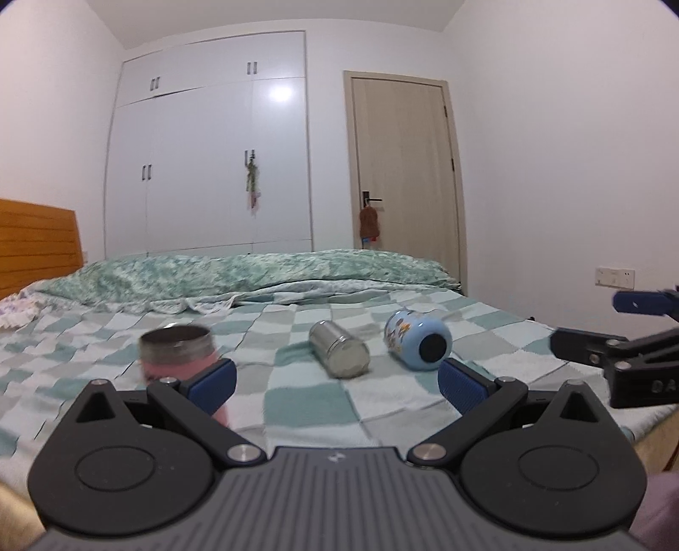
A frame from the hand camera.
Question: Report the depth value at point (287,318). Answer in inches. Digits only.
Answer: 32

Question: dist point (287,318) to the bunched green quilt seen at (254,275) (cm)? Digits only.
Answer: 33

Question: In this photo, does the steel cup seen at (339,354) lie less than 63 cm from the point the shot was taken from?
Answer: Yes

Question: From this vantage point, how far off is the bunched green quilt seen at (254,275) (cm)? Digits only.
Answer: 108

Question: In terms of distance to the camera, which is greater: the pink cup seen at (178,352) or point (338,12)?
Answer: point (338,12)

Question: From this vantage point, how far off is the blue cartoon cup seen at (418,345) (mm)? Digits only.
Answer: 433

